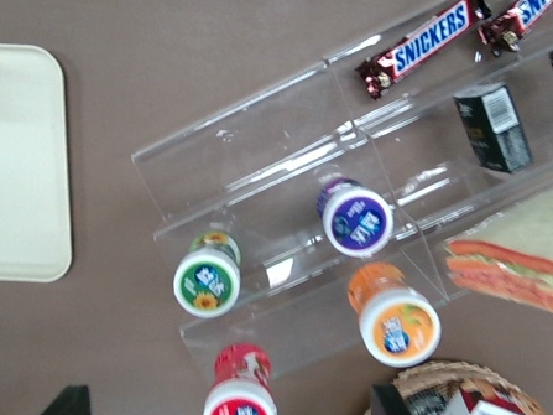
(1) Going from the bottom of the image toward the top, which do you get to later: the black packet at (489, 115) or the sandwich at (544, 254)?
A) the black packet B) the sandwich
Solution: A) the black packet
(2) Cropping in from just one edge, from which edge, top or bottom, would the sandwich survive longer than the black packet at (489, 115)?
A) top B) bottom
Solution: A) top
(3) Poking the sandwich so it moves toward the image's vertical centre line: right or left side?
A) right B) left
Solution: A) right
